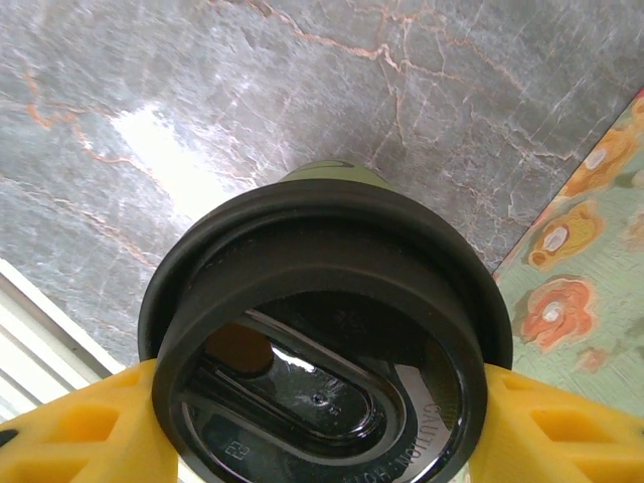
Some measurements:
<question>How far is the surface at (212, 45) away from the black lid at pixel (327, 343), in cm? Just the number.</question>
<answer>16.3</answer>
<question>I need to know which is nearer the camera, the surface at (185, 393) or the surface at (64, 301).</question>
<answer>surface at (185, 393)</answer>
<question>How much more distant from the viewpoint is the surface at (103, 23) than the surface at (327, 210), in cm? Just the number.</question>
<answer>10.5</answer>
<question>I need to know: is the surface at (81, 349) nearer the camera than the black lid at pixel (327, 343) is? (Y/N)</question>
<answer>N</answer>
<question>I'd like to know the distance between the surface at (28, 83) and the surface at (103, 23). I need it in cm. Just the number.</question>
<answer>5.1</answer>
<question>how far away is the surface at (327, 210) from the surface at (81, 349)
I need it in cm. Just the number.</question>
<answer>24.3</answer>
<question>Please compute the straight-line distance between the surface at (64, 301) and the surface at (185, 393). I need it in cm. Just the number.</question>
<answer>20.6</answer>
